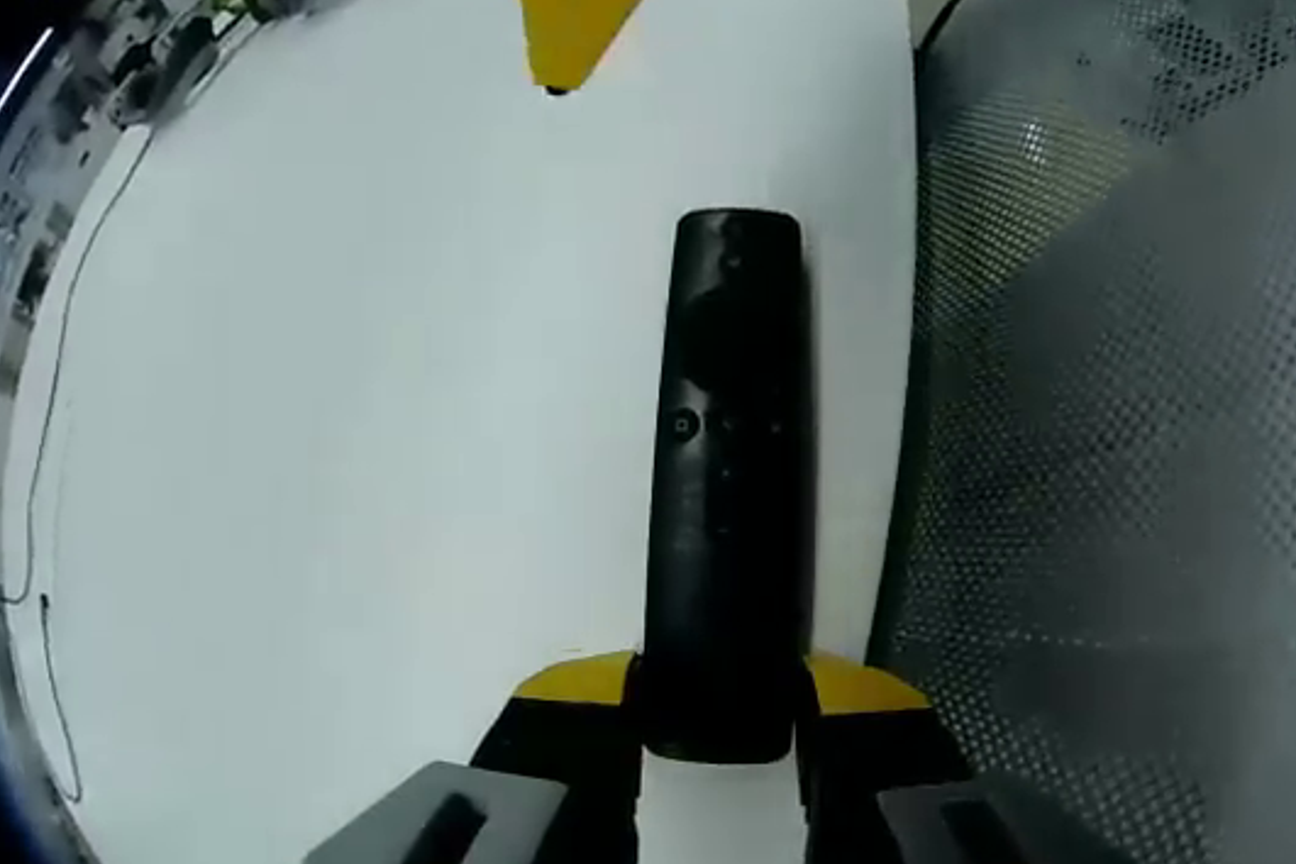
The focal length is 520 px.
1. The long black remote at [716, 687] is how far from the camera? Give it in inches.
That's 4.0 in.
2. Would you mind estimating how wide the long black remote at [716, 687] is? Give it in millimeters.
The long black remote at [716, 687]: about 38 mm.
